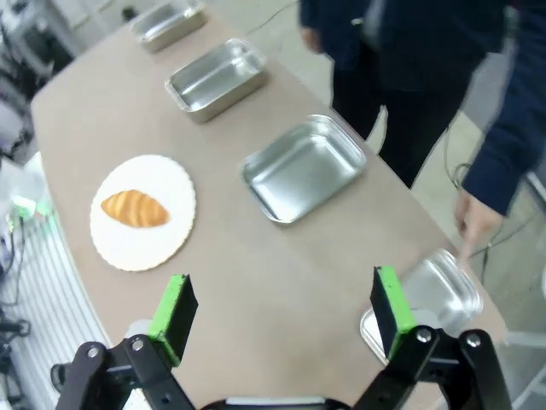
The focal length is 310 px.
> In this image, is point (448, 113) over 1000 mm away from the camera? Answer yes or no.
No
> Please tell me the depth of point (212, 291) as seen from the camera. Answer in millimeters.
Somewhere near 482 mm.
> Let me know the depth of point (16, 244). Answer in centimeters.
About 66.2 cm.
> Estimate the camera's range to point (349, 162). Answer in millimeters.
Maybe 491 mm.
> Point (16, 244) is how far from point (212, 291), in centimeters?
They're about 63.9 cm apart.
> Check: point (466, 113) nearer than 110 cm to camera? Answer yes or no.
No
